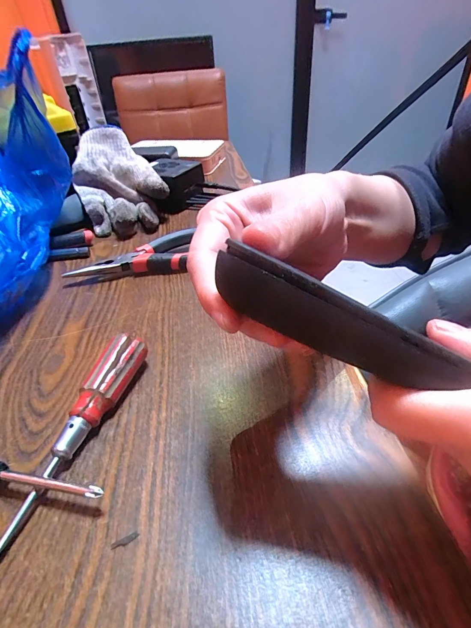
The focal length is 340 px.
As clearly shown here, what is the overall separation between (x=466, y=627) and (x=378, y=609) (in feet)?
0.10

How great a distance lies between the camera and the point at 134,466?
185 mm

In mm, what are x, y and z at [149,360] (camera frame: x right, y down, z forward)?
(-63, 34, 247)

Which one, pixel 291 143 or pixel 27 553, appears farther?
pixel 291 143

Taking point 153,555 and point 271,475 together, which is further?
point 271,475

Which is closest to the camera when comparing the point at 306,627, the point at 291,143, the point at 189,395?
the point at 306,627

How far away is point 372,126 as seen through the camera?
2055 millimetres

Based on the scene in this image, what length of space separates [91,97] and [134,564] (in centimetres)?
165.4

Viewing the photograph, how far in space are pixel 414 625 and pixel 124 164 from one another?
504mm

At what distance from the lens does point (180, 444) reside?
19.5 cm

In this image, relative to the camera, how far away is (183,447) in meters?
0.19

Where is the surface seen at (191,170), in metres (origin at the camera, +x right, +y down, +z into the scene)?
(-0.061, -0.198, 0.463)

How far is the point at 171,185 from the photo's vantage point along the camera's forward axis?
446mm

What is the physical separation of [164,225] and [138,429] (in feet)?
0.96

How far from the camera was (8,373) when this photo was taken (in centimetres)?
24.4

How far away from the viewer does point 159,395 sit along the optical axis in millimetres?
223

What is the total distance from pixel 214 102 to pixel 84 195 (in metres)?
1.00

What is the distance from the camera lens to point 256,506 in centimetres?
16.6

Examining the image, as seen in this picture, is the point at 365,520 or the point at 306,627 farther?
the point at 365,520

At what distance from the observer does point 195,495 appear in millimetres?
171

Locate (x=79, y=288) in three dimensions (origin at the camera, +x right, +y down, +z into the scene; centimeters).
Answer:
(-15.3, -2.5, 32.9)

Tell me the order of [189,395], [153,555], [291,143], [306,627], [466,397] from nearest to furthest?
[466,397]
[306,627]
[153,555]
[189,395]
[291,143]

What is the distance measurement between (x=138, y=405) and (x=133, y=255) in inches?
6.99
